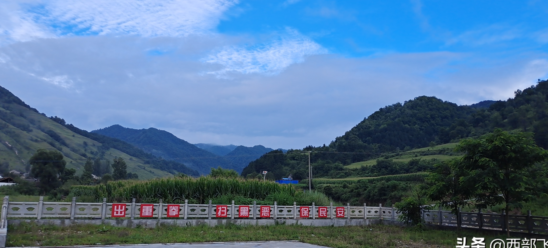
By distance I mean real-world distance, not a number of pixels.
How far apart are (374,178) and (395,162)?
13681 millimetres

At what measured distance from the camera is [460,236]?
17.7 meters

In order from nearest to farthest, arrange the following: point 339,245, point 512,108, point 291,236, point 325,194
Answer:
point 339,245, point 291,236, point 325,194, point 512,108

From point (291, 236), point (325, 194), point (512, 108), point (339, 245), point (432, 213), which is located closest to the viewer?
point (339, 245)

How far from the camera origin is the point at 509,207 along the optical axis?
16.8 meters

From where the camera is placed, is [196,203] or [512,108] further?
[512,108]

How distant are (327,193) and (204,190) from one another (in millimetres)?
32501

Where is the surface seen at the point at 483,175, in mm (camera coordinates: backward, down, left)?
(-16915, 2135, -8723)

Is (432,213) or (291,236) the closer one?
(291,236)

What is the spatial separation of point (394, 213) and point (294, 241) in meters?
10.7

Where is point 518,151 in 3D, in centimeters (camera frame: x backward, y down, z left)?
(-1661, 111, -1001)

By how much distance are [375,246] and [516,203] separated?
659cm

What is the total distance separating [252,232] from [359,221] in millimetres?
8618

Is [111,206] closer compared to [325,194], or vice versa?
[111,206]

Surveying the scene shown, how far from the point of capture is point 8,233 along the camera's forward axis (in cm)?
1333

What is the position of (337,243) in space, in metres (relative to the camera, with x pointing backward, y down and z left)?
(-15.43, 4.54, -2.41)

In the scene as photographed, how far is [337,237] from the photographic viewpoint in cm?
1765

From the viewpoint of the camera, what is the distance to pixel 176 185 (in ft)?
80.8

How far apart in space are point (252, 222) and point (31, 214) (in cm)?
989

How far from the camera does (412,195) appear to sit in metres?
26.1

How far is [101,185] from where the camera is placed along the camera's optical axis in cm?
2818

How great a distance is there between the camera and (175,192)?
80.6 ft

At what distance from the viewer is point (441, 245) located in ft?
51.5
